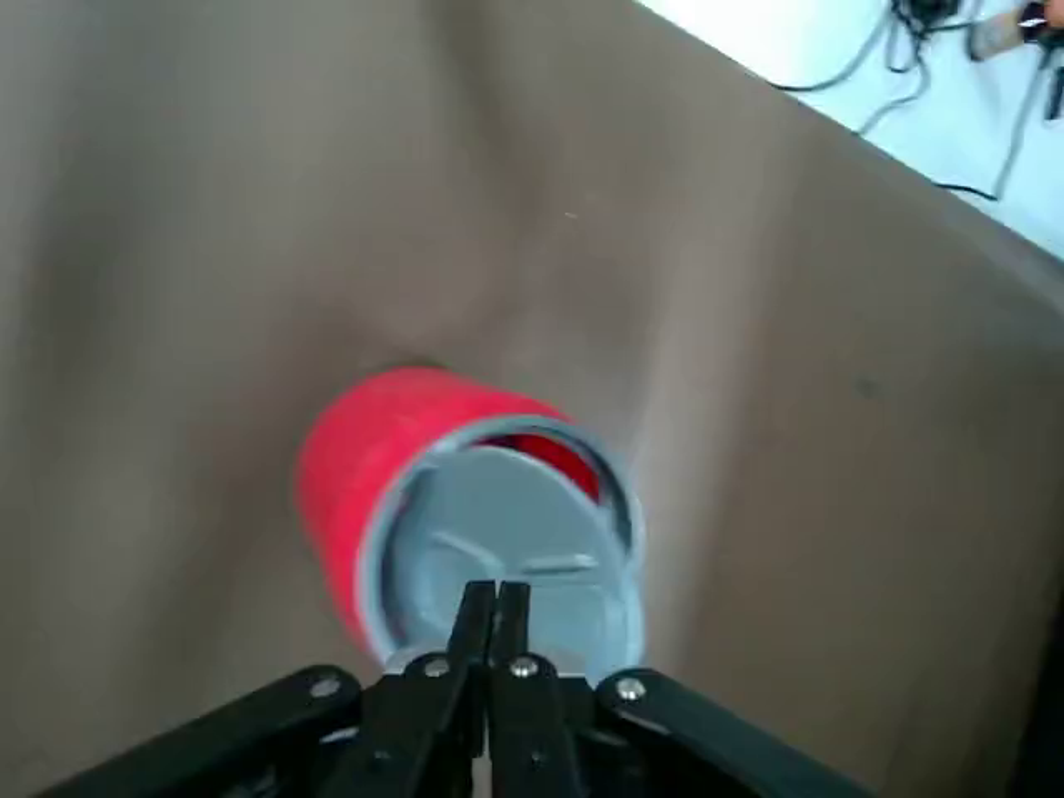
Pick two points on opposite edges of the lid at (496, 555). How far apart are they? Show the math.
Actual size ≈ 14.2 cm
Edge pixels: (388, 537), (634, 578)
Size in pixels = √((634 - 388)² + (578 - 537)²) = 249 px
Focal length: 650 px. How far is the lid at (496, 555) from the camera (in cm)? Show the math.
Depth = focal length · actual size / size in pixels = 650 · 14.2 / 249 = 37.1 cm
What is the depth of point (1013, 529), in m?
0.927
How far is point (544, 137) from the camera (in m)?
0.555
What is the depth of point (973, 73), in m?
0.777
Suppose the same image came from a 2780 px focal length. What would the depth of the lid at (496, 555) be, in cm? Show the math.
Depth = focal length · actual size / size in pixels = 2780 · 14.2 / 249 = 158.5 cm
